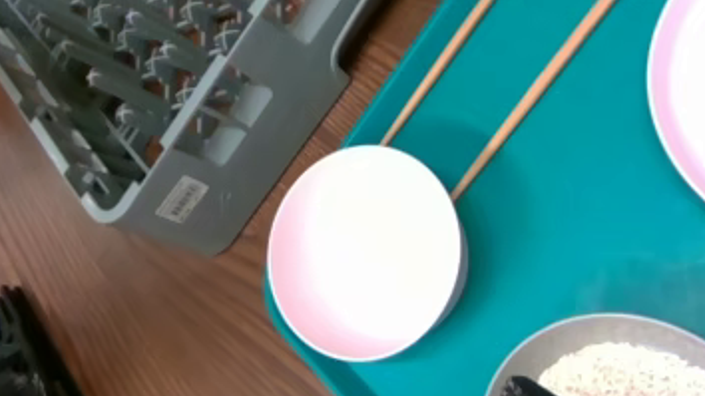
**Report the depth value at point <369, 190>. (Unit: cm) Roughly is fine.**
39 centimetres

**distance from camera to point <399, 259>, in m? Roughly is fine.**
0.38 metres

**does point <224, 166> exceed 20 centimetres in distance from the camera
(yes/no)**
yes

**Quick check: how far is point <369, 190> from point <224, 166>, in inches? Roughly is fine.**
4 inches

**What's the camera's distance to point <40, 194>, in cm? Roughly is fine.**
60 centimetres

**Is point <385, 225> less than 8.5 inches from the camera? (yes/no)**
no

